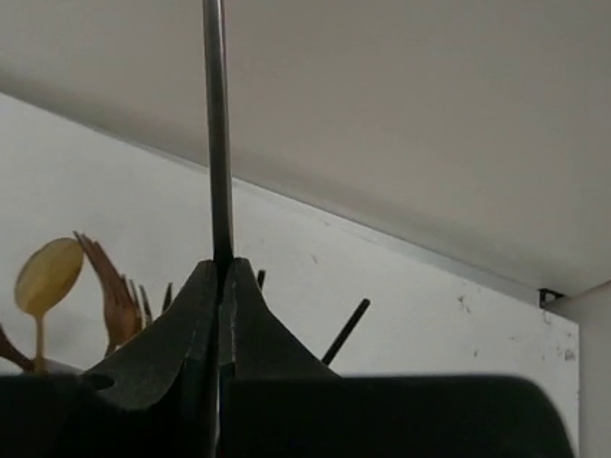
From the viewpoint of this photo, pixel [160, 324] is 10 cm away.
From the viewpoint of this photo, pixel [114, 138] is 46 cm away.
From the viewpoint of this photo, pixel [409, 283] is 49 cm away.
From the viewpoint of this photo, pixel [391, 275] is 48 cm away.
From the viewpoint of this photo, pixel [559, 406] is 48 cm away.
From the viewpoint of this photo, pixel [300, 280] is 46 cm away.
